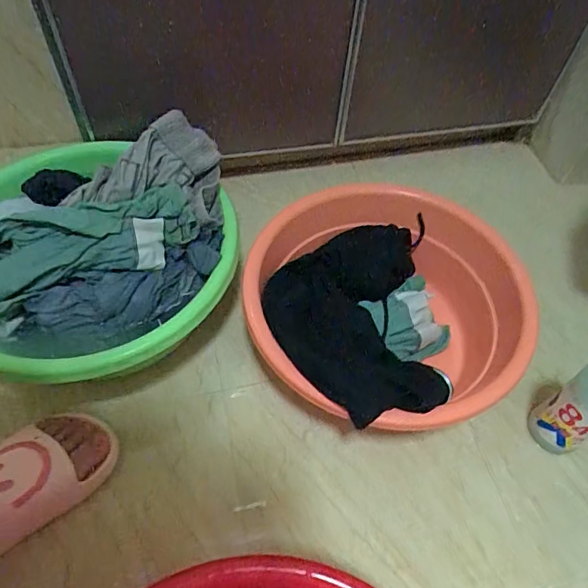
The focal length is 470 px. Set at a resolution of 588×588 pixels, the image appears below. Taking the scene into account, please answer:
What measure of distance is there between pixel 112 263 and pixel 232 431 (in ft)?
0.812

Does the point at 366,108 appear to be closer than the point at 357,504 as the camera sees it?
No

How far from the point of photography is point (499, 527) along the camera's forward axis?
530 millimetres

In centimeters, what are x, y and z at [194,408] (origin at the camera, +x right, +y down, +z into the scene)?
(-12.4, 14.2, 58.9)

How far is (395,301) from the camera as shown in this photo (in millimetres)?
608

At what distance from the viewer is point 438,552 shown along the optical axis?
514 mm

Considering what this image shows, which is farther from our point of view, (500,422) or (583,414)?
(500,422)

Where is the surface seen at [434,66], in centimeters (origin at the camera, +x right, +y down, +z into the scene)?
(22.1, -35.8, 74.5)

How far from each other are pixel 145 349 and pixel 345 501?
28.4 centimetres

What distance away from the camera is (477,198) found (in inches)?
34.24

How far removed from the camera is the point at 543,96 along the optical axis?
0.823 m

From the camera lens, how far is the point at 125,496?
0.539m

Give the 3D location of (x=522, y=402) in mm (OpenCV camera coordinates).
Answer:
(293, 139, 607)

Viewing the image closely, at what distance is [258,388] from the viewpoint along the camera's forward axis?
1.990 feet

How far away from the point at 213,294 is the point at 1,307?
0.785 feet

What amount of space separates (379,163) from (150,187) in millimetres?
460

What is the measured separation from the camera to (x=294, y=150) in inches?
31.47

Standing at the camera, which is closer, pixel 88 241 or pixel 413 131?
pixel 88 241

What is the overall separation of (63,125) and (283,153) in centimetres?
39.5

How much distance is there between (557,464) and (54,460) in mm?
575

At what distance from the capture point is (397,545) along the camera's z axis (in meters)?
0.516

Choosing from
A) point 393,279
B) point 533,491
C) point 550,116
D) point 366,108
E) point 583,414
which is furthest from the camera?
point 550,116

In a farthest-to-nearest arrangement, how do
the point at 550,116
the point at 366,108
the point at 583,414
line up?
1. the point at 550,116
2. the point at 366,108
3. the point at 583,414
